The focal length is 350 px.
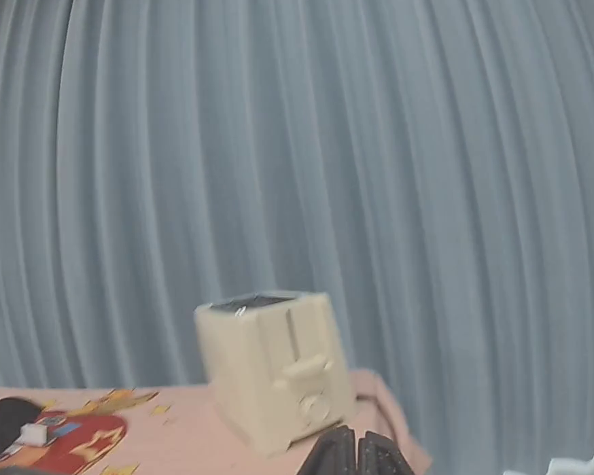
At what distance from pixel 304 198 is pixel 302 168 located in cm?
9.8

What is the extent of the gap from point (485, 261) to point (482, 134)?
1.358 feet

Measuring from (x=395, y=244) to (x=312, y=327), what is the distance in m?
0.717

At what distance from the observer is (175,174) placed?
119.7 centimetres

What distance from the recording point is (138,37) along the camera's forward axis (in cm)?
123.5

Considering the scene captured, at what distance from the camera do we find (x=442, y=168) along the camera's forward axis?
1029mm

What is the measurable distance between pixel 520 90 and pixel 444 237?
22.57 inches

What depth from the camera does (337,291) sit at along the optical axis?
3.488 feet

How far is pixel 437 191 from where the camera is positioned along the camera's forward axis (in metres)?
1.033

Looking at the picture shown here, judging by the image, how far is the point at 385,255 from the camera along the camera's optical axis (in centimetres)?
107.6

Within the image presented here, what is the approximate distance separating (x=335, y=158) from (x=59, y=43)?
1359mm

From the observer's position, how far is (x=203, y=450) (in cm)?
38.5

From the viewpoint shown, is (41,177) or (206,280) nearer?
(206,280)

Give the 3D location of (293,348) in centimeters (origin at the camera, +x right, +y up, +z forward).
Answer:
(-0.6, -12.2, 38.0)

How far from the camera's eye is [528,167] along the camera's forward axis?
3.193 ft

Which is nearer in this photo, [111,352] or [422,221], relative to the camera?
[422,221]

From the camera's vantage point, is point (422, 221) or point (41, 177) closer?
point (422, 221)

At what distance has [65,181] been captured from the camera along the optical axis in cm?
126.2

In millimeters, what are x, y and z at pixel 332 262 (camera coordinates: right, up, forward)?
(107, -76, 1068)

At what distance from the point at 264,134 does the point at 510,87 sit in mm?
832

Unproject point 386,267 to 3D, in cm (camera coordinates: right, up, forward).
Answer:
(27.8, -9.4, 107.7)
